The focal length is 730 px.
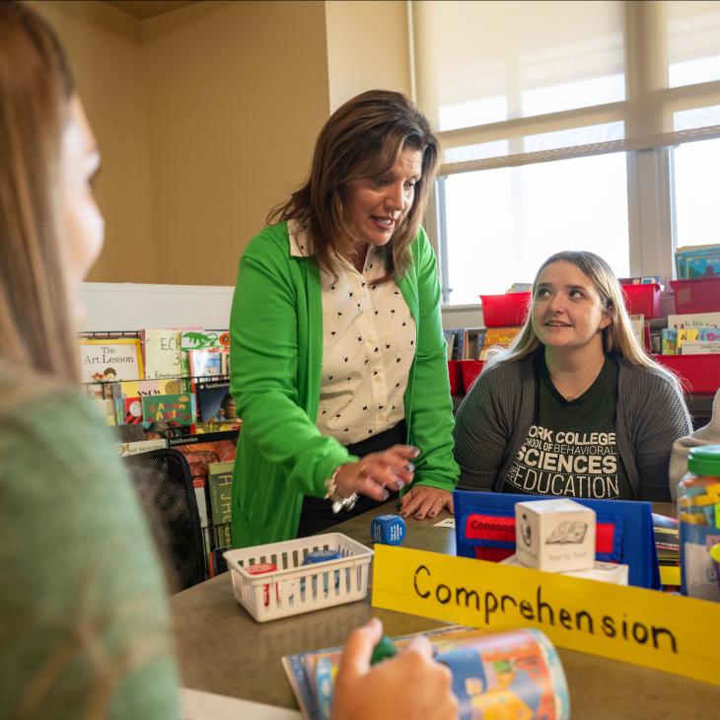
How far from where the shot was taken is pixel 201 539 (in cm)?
150

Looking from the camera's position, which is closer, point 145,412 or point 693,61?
point 145,412

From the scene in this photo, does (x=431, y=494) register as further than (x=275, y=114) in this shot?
No

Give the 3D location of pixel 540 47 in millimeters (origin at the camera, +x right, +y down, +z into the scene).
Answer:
(898, -1557, 3623)

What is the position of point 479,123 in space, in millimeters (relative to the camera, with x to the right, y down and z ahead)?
(628, -1238, 3807)

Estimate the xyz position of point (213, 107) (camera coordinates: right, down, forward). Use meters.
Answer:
(-0.83, -1.43, 4.10)

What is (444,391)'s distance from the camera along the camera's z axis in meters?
1.62

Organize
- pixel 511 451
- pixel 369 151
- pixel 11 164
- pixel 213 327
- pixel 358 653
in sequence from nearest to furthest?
1. pixel 11 164
2. pixel 358 653
3. pixel 369 151
4. pixel 511 451
5. pixel 213 327

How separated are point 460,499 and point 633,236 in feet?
9.45

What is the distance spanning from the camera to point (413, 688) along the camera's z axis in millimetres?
537

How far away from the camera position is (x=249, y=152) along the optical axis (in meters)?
3.98

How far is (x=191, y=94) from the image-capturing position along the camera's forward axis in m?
4.17

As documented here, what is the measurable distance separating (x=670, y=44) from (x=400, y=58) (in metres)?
1.38

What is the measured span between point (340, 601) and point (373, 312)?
72 cm

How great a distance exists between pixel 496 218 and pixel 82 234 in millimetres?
3502

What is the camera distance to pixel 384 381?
1.53m

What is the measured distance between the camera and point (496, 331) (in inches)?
114

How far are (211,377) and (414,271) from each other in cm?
76

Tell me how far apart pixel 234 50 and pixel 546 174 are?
1.84m

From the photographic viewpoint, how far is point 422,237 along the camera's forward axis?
167 centimetres

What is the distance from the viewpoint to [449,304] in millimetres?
3982

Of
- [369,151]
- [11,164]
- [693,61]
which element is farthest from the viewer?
[693,61]

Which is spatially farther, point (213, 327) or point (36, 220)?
point (213, 327)
